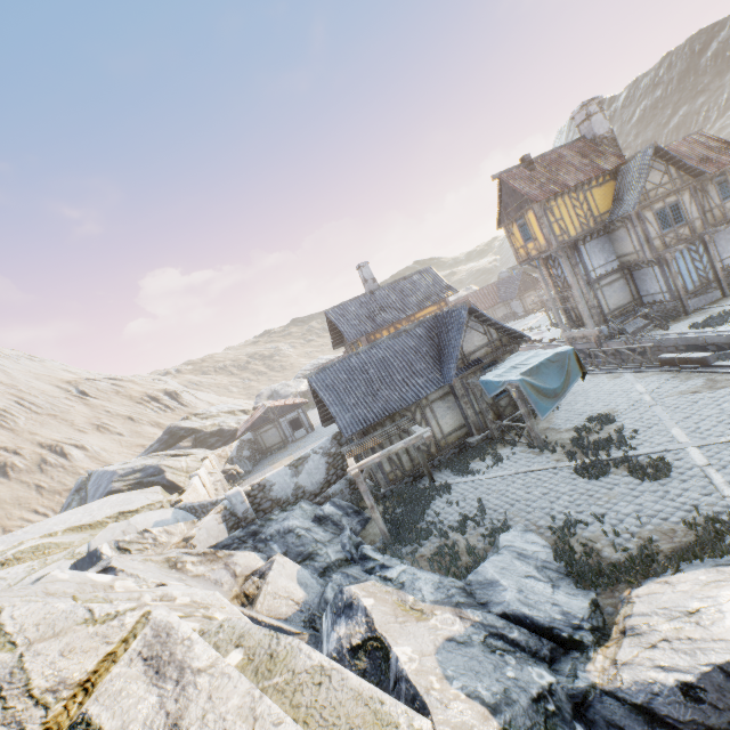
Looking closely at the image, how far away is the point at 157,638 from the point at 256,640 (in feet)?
5.46

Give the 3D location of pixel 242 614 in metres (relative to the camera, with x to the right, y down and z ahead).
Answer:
(-2.48, 5.04, 7.39)

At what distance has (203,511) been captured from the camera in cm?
1783

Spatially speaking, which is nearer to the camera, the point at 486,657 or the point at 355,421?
the point at 486,657

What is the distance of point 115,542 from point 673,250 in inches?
1185

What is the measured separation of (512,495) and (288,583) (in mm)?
7658

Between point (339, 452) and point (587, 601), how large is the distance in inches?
512

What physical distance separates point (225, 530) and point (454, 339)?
1308cm

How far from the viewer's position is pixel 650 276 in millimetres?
22891

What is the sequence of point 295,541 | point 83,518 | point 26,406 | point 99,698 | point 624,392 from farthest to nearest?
point 26,406, point 83,518, point 624,392, point 295,541, point 99,698

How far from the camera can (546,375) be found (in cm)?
1443

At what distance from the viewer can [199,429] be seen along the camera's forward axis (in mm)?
46125

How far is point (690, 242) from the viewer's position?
21.9 meters

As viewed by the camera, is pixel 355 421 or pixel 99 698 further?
pixel 355 421

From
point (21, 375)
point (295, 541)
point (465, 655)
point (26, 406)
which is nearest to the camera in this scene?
point (465, 655)

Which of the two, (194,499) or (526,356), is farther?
(194,499)

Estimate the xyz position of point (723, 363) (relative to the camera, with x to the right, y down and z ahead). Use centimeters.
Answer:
(1401, -7, 1426)

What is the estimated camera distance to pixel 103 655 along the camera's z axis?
3936 mm

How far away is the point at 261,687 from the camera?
188 inches

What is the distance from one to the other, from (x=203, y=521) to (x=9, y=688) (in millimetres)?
12137

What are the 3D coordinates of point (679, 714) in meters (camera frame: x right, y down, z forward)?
(4.29, 4.77, 4.98)

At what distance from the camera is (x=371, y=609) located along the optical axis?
7.05 m

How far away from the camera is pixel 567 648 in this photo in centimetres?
667
